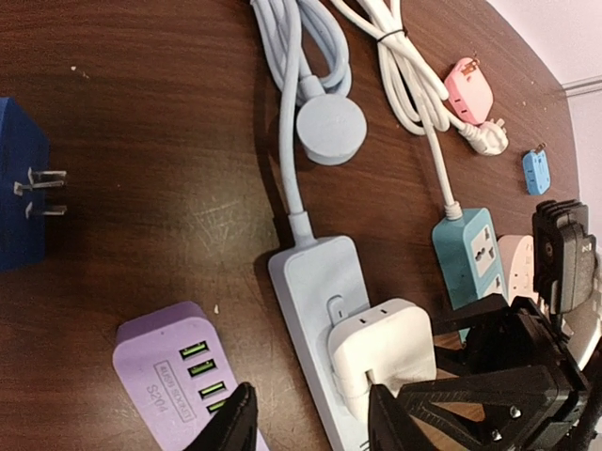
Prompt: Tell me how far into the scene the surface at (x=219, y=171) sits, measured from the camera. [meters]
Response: 0.161 meters

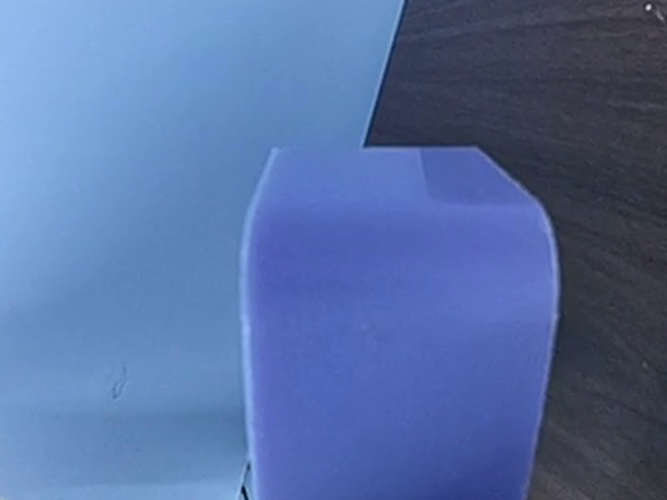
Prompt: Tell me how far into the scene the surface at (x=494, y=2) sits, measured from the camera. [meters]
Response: 0.353 meters

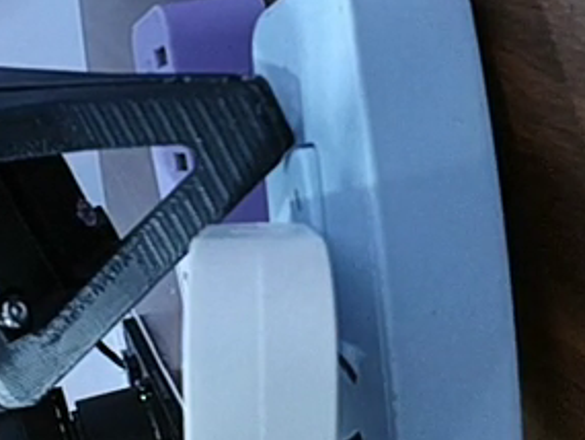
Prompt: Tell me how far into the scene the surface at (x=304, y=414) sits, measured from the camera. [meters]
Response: 0.073 meters

